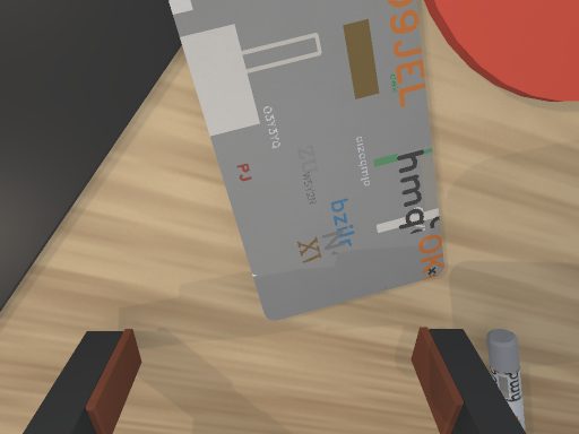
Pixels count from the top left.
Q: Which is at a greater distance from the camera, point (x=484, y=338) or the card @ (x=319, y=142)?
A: Point (x=484, y=338).
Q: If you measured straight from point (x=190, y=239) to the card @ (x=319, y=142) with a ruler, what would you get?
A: ~4.2 cm.
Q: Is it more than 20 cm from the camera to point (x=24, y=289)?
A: No.
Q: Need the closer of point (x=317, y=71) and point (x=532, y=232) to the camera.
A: Point (x=317, y=71).
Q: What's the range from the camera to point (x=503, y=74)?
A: ~8.7 cm.
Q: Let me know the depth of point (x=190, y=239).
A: ~9.4 cm.
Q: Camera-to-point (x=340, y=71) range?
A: ~8.3 cm.
